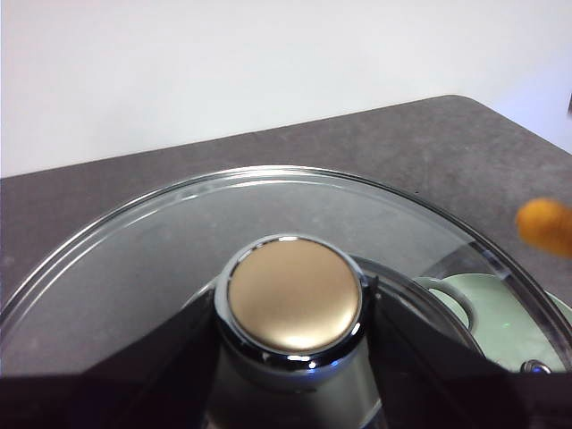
measured depth of the point at (379,402) (inches) = 5.1
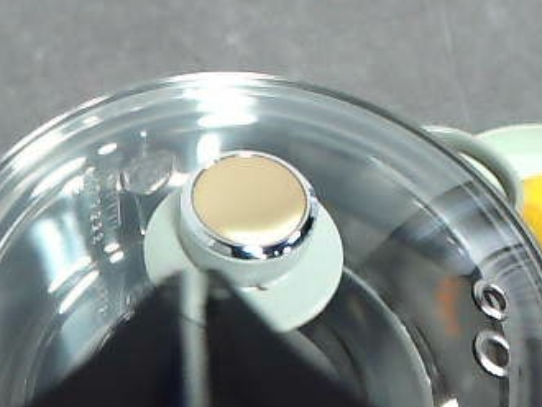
measured depth of the lid at (248,243) (inches) = 9.2
